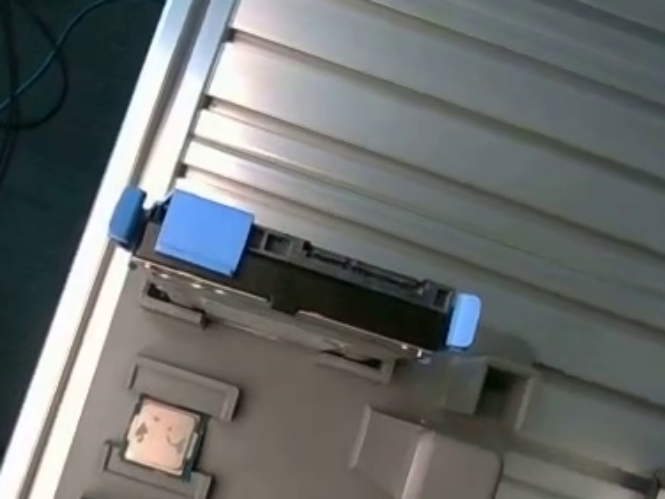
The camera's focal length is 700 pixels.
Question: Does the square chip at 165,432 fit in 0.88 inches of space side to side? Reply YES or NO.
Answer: NO

